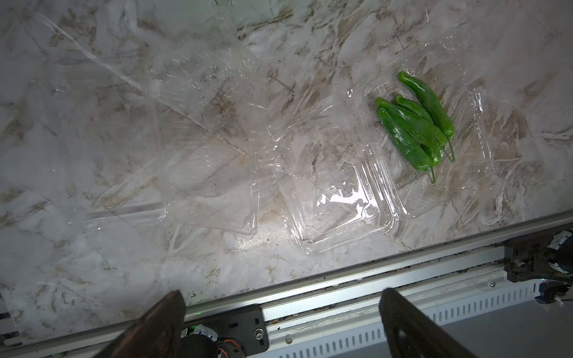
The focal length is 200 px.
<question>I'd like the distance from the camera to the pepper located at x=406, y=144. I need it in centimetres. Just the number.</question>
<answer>26.7</answer>
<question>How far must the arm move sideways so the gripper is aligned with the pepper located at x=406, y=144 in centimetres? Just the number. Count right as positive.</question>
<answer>+16.4</answer>
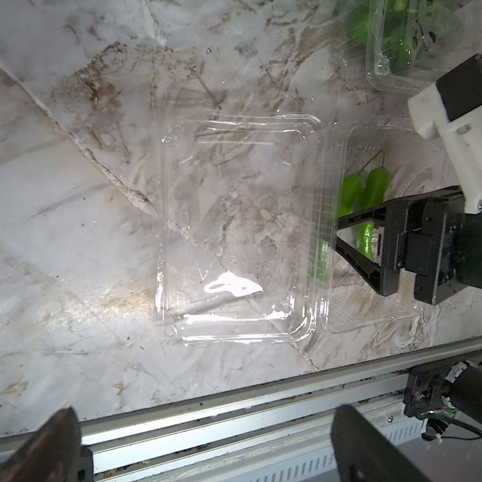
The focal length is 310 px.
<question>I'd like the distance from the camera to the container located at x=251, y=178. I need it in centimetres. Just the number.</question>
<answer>27.3</answer>
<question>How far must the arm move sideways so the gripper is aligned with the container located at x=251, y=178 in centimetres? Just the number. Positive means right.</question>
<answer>+3.8</answer>
